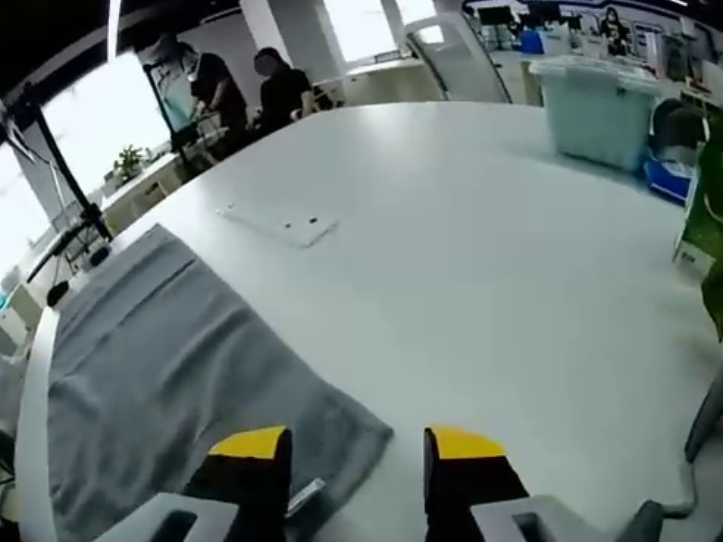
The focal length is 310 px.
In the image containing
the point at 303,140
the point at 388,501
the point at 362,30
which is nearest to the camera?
the point at 388,501

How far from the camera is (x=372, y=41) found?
4.282m

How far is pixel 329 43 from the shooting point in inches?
144.78

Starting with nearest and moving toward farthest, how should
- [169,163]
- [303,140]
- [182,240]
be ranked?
[182,240], [303,140], [169,163]

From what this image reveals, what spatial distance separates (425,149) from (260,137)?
2.031m

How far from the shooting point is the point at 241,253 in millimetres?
355

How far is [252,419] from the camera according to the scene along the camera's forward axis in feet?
0.586

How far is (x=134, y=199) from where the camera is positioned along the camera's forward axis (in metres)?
1.775

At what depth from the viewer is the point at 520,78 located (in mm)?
1713

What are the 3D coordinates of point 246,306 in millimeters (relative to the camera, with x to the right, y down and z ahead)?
(-106, 32, 271)

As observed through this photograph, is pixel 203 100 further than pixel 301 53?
No

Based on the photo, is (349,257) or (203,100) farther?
(203,100)

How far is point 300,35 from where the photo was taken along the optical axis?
3294 mm

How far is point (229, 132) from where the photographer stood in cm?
211.4

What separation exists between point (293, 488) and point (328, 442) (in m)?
0.035

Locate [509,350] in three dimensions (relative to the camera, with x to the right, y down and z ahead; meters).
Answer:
(0.092, 0.048, 0.172)

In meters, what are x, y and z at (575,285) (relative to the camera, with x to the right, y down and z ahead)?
(0.159, 0.008, 0.191)

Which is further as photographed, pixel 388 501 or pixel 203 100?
pixel 203 100

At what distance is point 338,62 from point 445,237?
475.7 centimetres

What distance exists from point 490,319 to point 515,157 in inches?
11.21

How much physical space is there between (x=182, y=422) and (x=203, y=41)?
510.9 cm

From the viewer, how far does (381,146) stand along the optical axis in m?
0.518

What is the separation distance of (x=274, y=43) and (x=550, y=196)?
449.3cm
